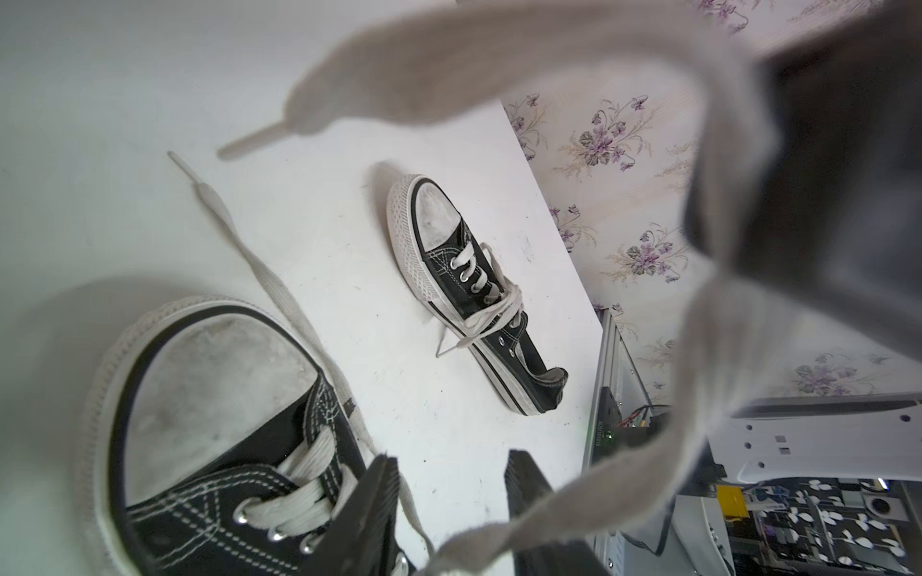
how much further forward from the gripper tips to the shoe at [453, 274]
(in mm) Format: JSON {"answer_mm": 174}
Sideways move to line up with the shoe at [453, 274], please. (in mm) Format: JSON Use signs: + is right. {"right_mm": -2}
